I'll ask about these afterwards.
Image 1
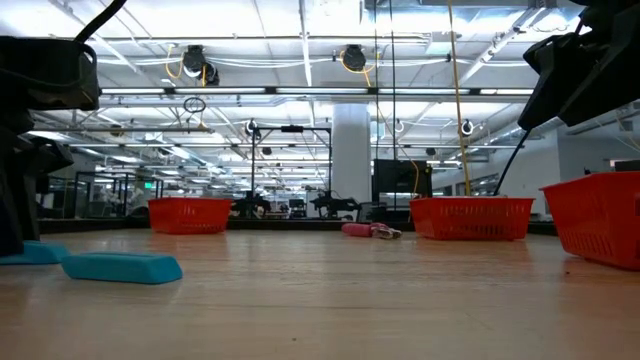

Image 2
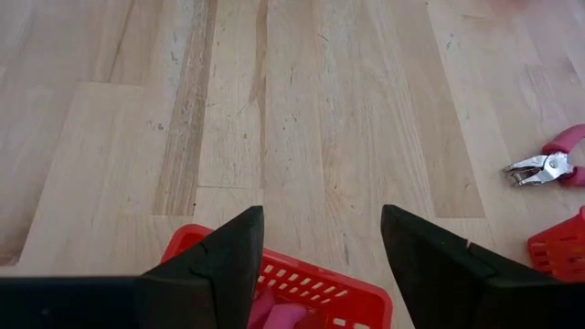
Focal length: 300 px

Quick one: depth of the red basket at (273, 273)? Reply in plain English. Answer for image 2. The depth of the red basket at (273, 273) is 0.160 meters.
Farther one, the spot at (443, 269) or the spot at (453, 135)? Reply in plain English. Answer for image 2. Comparing the spot at (453, 135) and the spot at (443, 269), the more distant object is the spot at (453, 135).
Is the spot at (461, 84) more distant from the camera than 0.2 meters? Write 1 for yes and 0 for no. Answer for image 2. 1
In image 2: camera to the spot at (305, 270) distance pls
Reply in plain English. The depth at the spot at (305, 270) is 0.145 meters.
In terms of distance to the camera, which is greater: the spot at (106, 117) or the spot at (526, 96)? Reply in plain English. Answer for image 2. Between the spot at (106, 117) and the spot at (526, 96), the greater distance from the camera belongs to the spot at (526, 96).
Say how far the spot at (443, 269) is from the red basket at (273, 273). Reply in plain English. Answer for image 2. Going straight from the spot at (443, 269) to the red basket at (273, 273) covers 0.107 meters.
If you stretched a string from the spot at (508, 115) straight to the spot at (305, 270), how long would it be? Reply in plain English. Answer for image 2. Measured in 3D, the distance from the spot at (508, 115) to the spot at (305, 270) is 0.282 meters.
